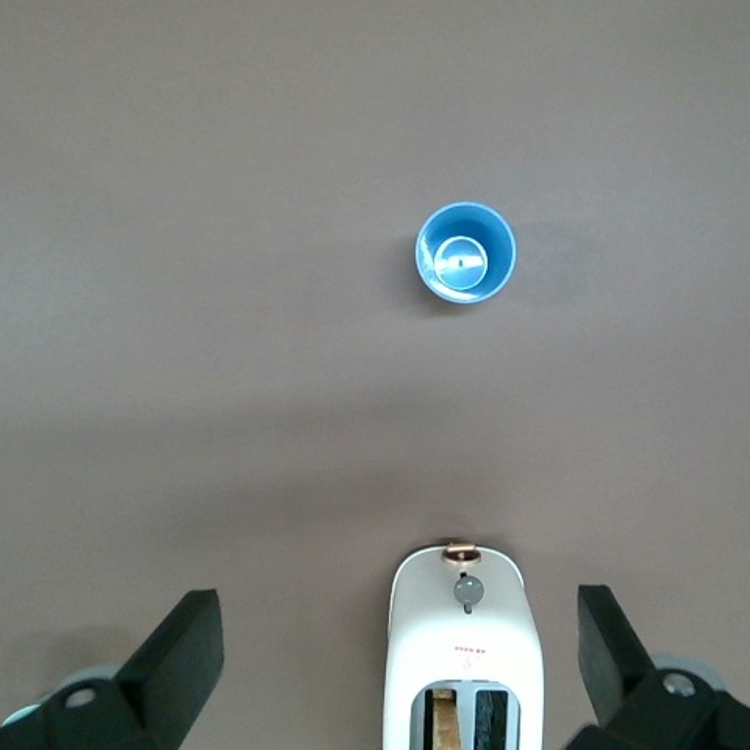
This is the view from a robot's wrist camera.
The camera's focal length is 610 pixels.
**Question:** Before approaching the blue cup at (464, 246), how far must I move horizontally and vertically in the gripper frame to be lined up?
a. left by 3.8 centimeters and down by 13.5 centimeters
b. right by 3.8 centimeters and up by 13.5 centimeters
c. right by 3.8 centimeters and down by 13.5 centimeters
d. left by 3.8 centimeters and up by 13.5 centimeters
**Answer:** b.

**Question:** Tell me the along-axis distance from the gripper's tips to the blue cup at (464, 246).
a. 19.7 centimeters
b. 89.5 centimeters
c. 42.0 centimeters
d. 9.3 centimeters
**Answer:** c.

